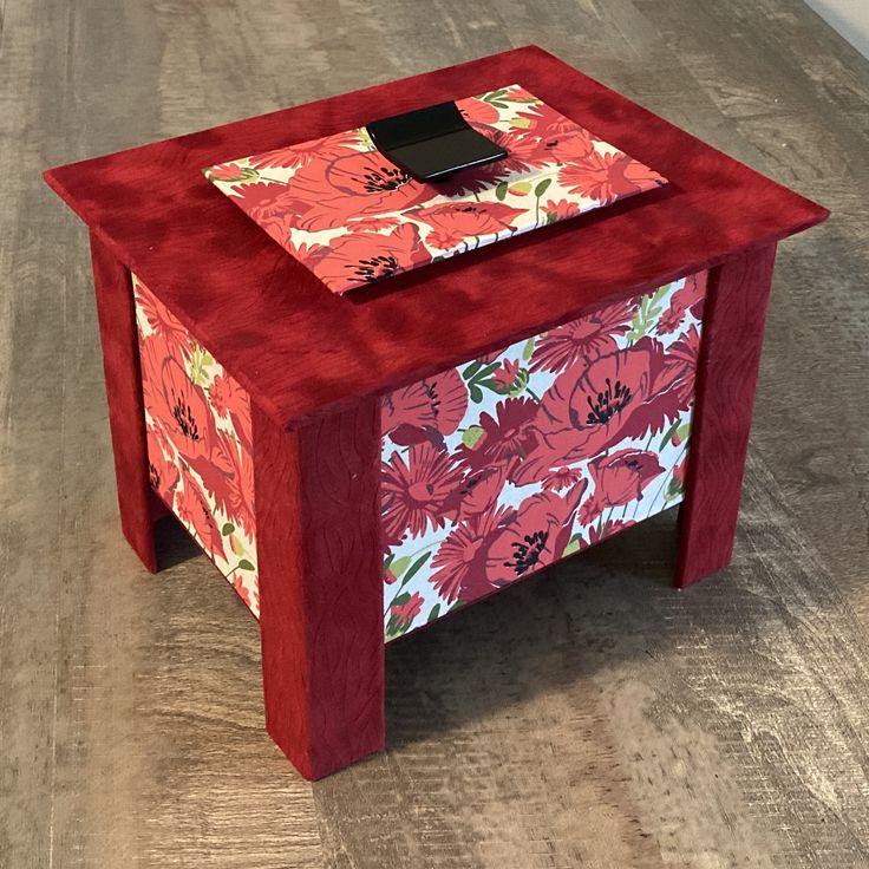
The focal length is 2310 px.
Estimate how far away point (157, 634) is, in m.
0.87
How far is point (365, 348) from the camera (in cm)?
73.2
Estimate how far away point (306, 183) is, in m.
0.80
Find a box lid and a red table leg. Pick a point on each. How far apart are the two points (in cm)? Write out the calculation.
Box lid: at (412, 306), depth ≈ 74.9 cm
Red table leg: at (320, 587), depth ≈ 76.1 cm
Offset across the image ≈ 9.7 cm
Depth offset = 76.1 - 74.9 = 1.2 cm
Distance = √(offset across the image² + depth offset²) = √(9.7² + 1.2²) = 9.8 cm
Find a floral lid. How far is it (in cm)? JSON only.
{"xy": [420, 216], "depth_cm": 78.0}
